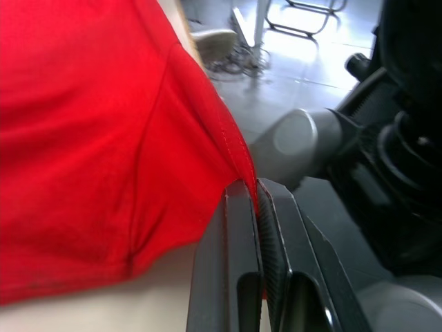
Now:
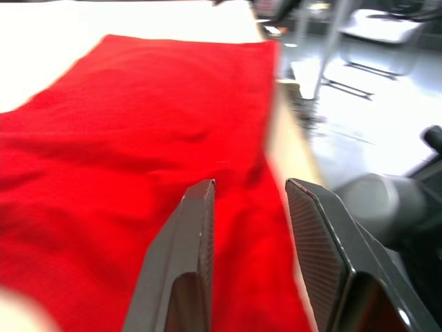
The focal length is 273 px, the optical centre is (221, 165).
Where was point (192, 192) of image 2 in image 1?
on the gripper
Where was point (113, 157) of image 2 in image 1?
out of view
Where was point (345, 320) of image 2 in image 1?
on the gripper
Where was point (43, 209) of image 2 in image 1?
out of view
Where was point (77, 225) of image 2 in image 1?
out of view
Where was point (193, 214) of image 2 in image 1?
on the gripper
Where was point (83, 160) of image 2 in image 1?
out of view
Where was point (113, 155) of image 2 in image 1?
out of view
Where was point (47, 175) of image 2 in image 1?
out of view
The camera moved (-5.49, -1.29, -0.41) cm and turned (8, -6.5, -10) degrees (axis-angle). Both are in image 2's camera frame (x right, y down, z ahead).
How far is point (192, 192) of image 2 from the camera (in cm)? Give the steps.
Match in image 1: it moves with the camera, so can't triangulate
Depth ≈ 8.3 cm
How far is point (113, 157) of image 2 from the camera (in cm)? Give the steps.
Match in image 1: out of view, so can't triangulate
Depth ≈ 21.5 cm
